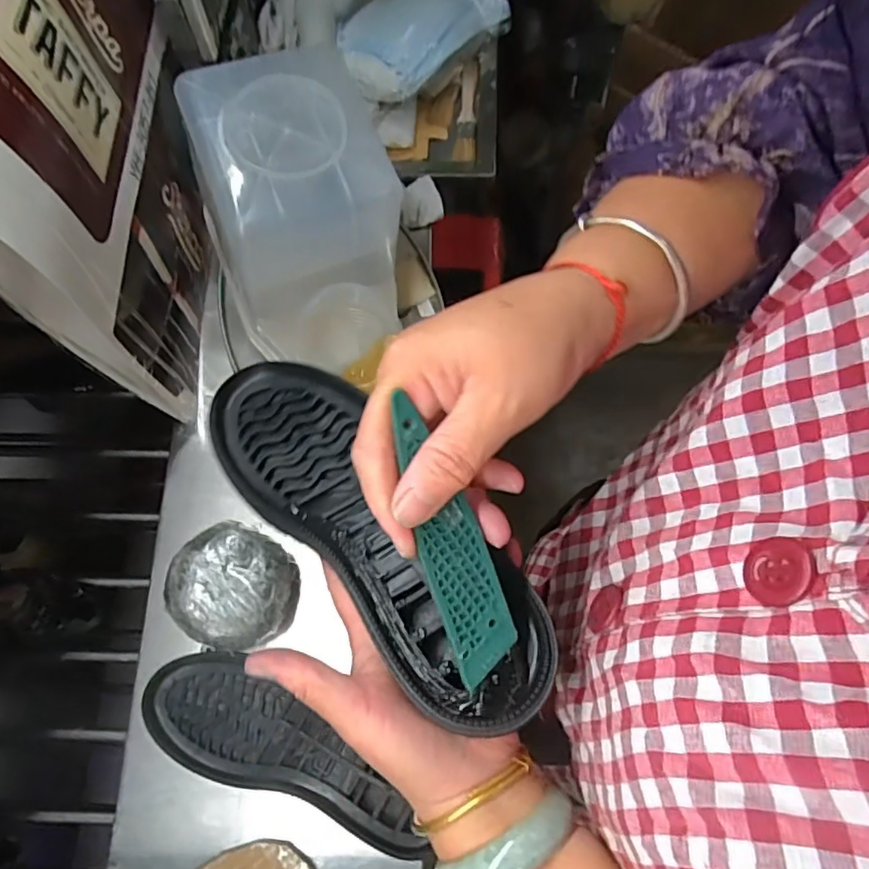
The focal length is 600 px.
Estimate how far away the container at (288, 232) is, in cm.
49.5
